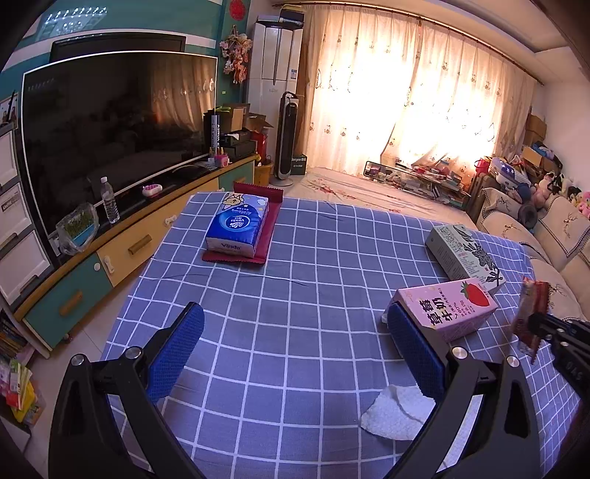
Question: which is nearer, the point at x=222, y=384 or the point at x=287, y=171
(A) the point at x=287, y=171
(B) the point at x=222, y=384
Answer: B

Question: which is nearer, the point at x=222, y=102 or the point at x=358, y=111
(A) the point at x=358, y=111
(B) the point at x=222, y=102
Answer: B

Question: which is nearer, the point at x=212, y=93 or the point at x=185, y=70
(A) the point at x=212, y=93
(B) the point at x=185, y=70
Answer: B

